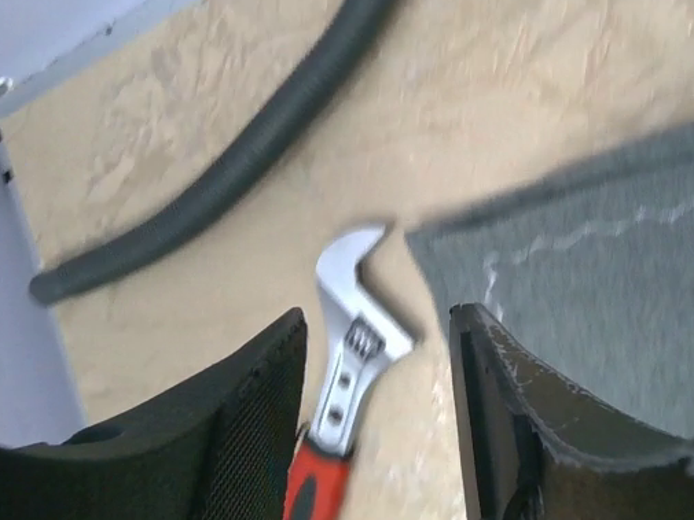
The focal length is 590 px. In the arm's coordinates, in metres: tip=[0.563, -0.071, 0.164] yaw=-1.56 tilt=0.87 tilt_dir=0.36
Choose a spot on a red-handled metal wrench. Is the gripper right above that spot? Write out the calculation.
Red-handled metal wrench: pixel (371, 340)
Going straight down, the gripper lands at: (512, 259)
Offset right in the picture ≈ -0.068 m
Offset up in the picture ≈ -0.043 m
Picture right, in the arm's axes = (cos(yaw), sin(yaw)) = (cos(-1.56), sin(-1.56)) = (0.011, -1.000)
Picture up, in the arm's axes = (-sin(yaw), cos(yaw)) = (1.000, 0.011)
Move = offset right × picture right + offset up × picture up = -0.068 × (0.011, -1.000) + (-0.043) × (1.000, 0.011) = (-0.044, 0.068) m
Target = tip + move = (0.563, -0.071) + (-0.044, 0.068) = (0.519, -0.003) m
Distance to move = √((-0.044)² + 0.068²) = 0.081 m
Lined up (within 0.02 m)? 0.081 ≥ 0.02, so no
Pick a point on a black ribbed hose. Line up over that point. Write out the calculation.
Black ribbed hose: pixel (120, 257)
Going straight down, the gripper lands at: (512, 259)
Offset right in the picture ≈ -0.226 m
Offset up in the picture ≈ -0.007 m
Picture right, in the arm's axes = (cos(yaw), sin(yaw)) = (cos(-1.56), sin(-1.56)) = (0.011, -1.000)
Picture up, in the arm's axes = (-sin(yaw), cos(yaw)) = (1.000, 0.011)
Move = offset right × picture right + offset up × picture up = -0.226 × (0.011, -1.000) + (-0.007) × (1.000, 0.011) = (-0.009, 0.226) m
Target = tip + move = (0.563, -0.071) + (-0.009, 0.226) = (0.554, 0.155) m
Distance to move = √((-0.009)² + 0.226²) = 0.226 m
Lined up to begin with (within 0.02 m)? 0.226 ≥ 0.02, so no
